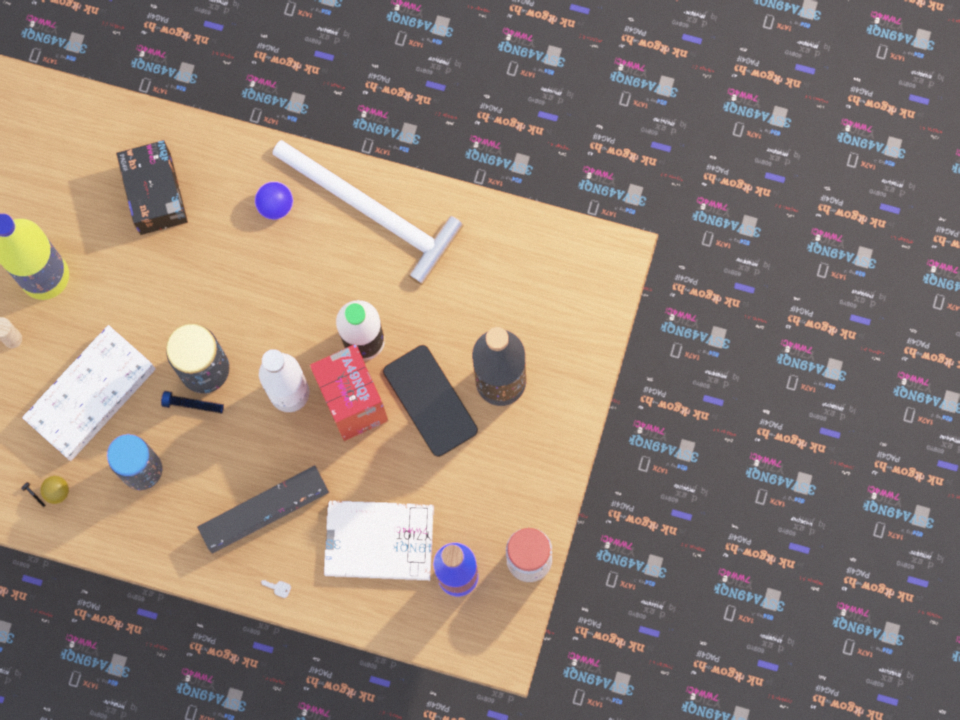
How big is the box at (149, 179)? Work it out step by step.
Physical size ≈ 12.7 cm
Opposite edges: (141, 146), (162, 229)
Size in the image = √((162 - 141)² + (229 - 146)²) = 86 px
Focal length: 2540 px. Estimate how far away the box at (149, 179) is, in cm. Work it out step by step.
Distance from the camera = focal length × physical size / size in the image = 2540 × 12.7 / 86 = 375.1 cm
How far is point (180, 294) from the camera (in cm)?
383.7
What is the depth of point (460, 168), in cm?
450.3
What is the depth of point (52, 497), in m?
3.741
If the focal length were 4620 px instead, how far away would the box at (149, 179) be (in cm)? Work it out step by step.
Distance from the camera = focal length × physical size / size in the image = 4620 × 12.7 / 86 = 682.3 cm
